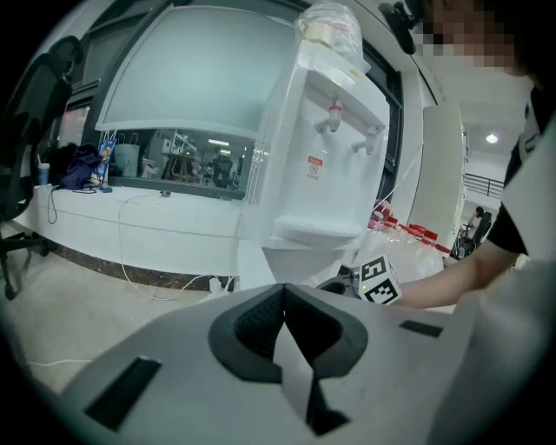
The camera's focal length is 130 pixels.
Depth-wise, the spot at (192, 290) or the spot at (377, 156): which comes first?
spot at (377, 156)
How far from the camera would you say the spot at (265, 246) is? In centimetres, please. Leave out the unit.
24
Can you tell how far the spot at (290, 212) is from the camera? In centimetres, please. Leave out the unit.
26
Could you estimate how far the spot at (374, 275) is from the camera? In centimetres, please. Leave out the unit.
19
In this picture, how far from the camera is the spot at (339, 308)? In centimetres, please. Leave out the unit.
6
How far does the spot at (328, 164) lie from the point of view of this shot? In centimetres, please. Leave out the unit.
26
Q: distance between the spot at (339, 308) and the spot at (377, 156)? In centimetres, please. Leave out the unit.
38
